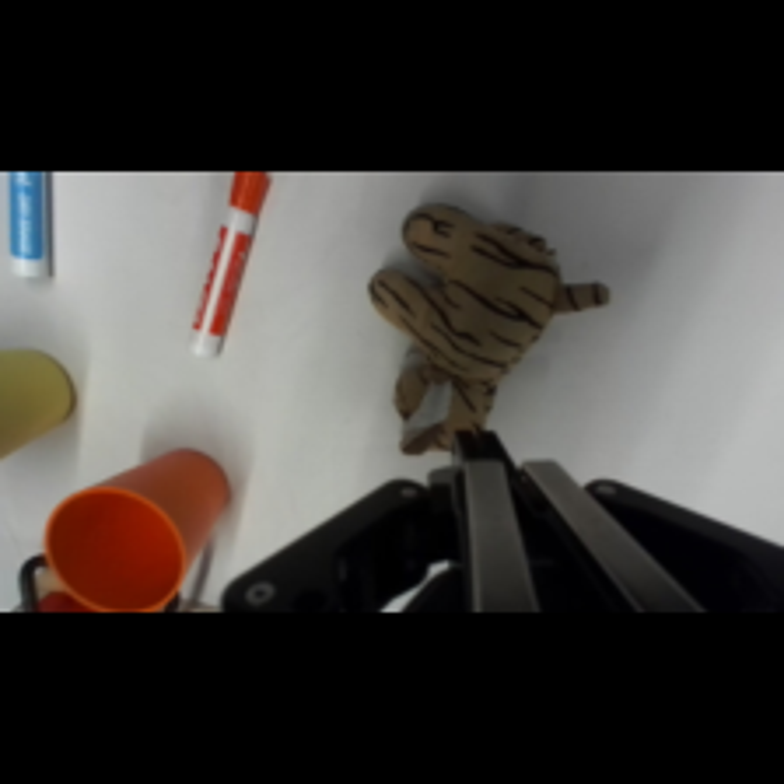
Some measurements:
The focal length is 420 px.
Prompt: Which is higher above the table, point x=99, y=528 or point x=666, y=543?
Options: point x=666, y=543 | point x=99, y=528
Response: point x=666, y=543

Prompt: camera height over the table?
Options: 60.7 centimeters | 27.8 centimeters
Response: 27.8 centimeters

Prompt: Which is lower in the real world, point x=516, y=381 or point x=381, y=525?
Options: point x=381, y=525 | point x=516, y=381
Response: point x=516, y=381

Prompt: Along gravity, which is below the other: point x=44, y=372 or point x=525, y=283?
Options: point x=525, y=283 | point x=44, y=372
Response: point x=44, y=372

